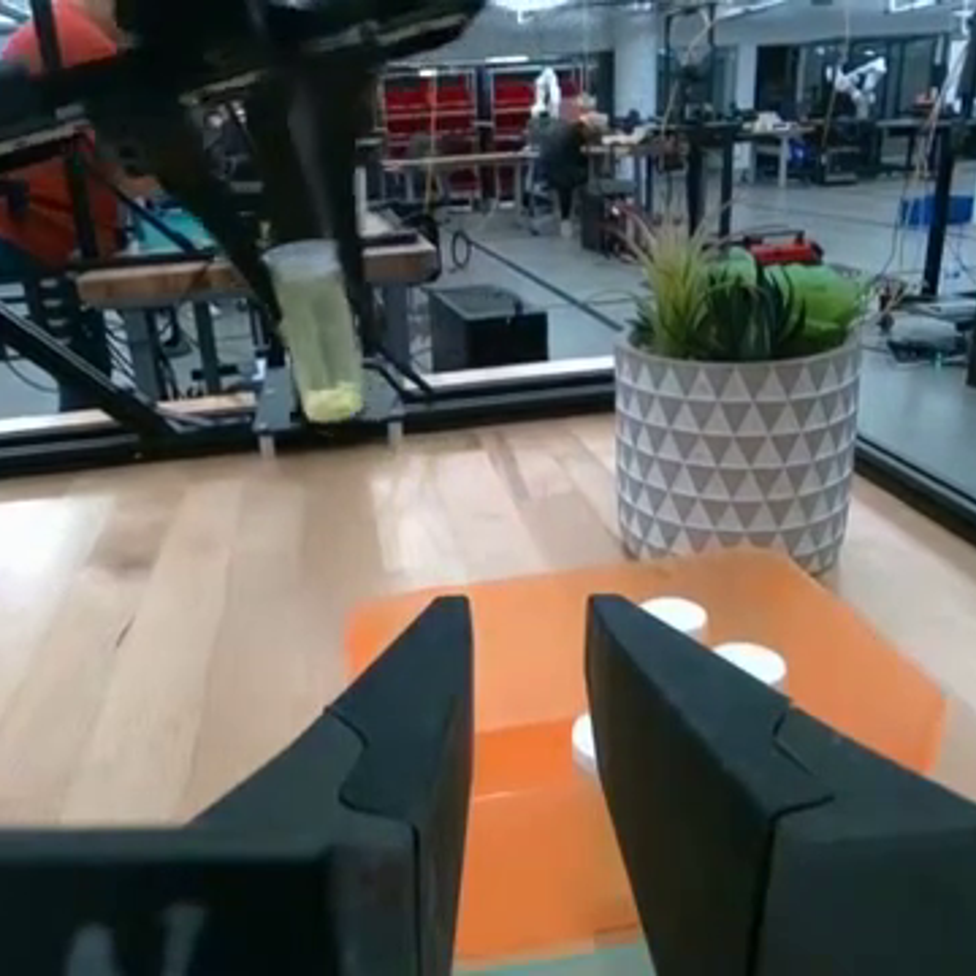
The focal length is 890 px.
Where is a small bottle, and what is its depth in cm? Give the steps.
Pixel: (315, 326)
Endpoints: (282, 340), (353, 322)
Span in the image = sqrt((353 - 282)^2 + (340 - 322)^2) = 73 px
Actual span: about 2.6 cm
Depth = focal length * actual span / span in the image = 890 * 2.6 / 73 = 31.7 cm
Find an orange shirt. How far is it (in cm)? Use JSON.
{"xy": [39, 229], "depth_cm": 197.8}
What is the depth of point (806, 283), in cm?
45.9
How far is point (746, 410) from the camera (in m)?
0.44
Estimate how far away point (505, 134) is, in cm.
442.4
